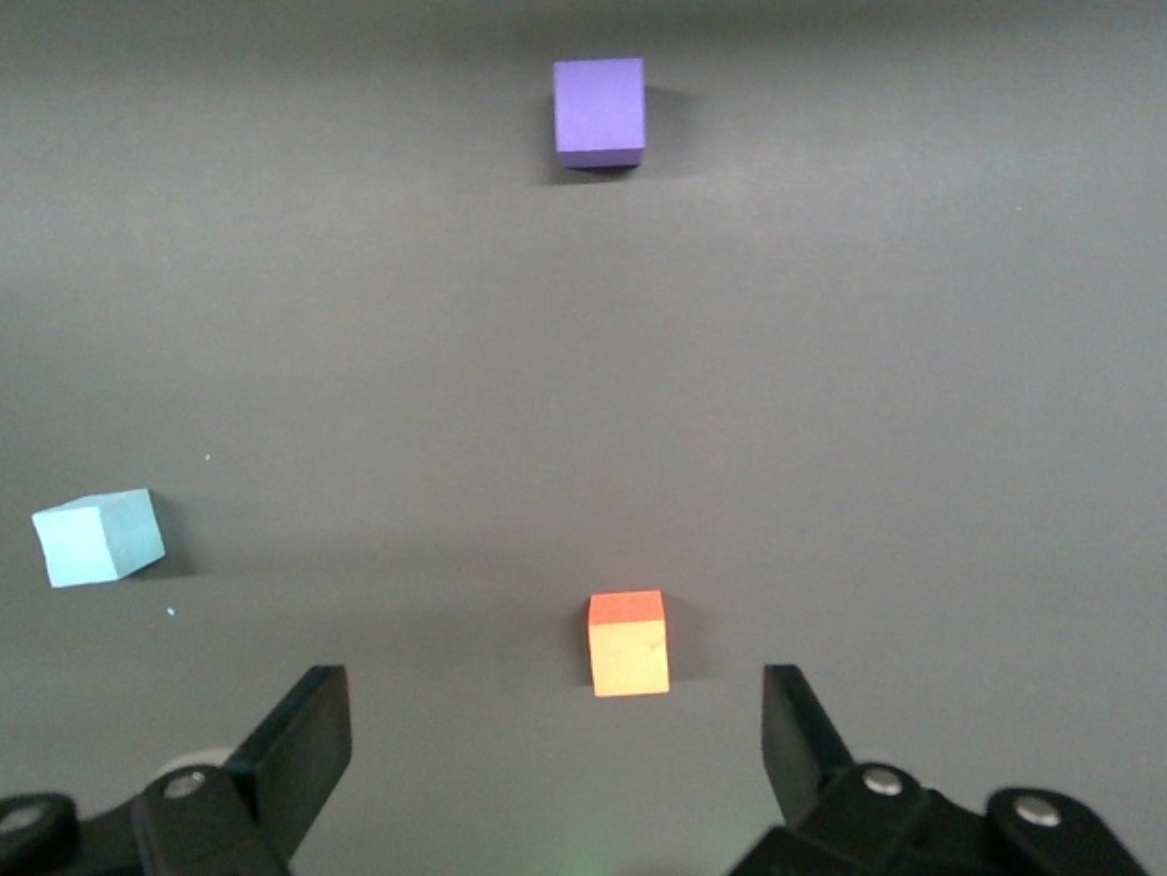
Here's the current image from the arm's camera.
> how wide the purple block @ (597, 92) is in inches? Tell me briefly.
Close to 2.5 inches.
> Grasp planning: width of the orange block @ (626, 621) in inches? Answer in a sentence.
My estimate is 2.3 inches.
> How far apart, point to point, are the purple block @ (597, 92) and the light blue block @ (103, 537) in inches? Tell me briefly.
Approximately 20.2 inches.
